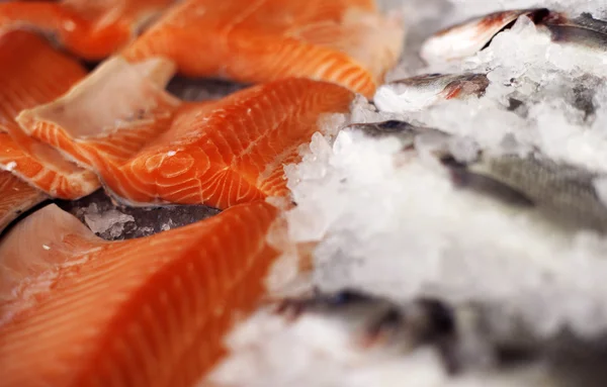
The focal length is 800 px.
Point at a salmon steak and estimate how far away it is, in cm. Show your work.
Position in the image: (184, 136)
Edges: (26, 133), (345, 112)
Size in the image = sqrt((345 - 26)^2 + (133 - 112)^2) = 320 px
Actual size: about 21.0 cm
Distance from the camera = focal length * actual size / size in the image = 800 * 21.0 / 320 = 52.5 cm
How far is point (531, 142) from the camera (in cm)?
43.6
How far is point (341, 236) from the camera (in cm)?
42.2
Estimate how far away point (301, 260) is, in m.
0.424
